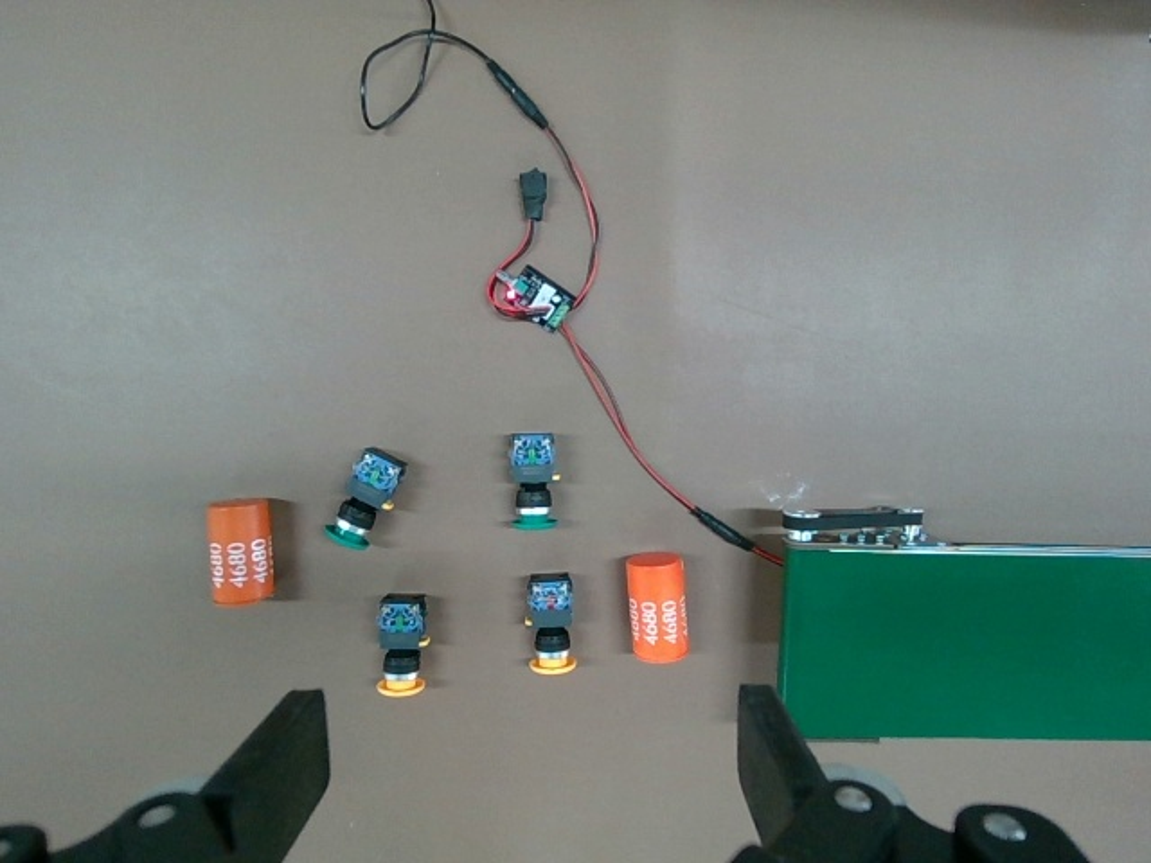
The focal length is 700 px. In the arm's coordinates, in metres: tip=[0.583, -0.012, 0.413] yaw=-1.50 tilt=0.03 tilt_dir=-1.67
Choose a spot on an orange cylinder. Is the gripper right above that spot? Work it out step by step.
Orange cylinder: pixel (657, 601)
Where the gripper would land: (554, 471)
Offset right in the image ≈ 0.079 m
Offset up in the image ≈ -0.104 m
Image right, in the arm's axes = (cos(yaw), sin(yaw)) = (cos(-1.50), sin(-1.50)) = (0.071, -0.997)
Image up, in the arm's axes = (-sin(yaw), cos(yaw)) = (0.997, 0.071)
Move = offset right * image right + offset up * image up = 0.079 * (0.071, -0.997) + (-0.104) * (0.997, 0.071) = (-0.098, -0.086) m
Target = tip + move = (0.583, -0.012) + (-0.098, -0.086) = (0.485, -0.098) m
Distance to move = sqrt((-0.098)^2 + (-0.086)^2) = 0.130 m
Lined up (within 0.02 m)? 0.130 >= 0.02, so no
